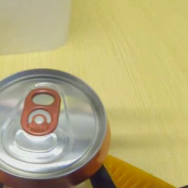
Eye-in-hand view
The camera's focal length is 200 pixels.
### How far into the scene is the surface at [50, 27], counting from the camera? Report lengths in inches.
Looks like 8.8in.

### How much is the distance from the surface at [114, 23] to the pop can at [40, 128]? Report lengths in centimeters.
It's about 26.0cm.

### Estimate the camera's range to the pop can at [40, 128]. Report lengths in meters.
Depth: 0.093m.

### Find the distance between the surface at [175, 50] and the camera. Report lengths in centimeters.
Estimated at 28.3cm.

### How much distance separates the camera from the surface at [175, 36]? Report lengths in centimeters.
30.5cm from the camera.

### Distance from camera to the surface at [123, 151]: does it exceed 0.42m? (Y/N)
N

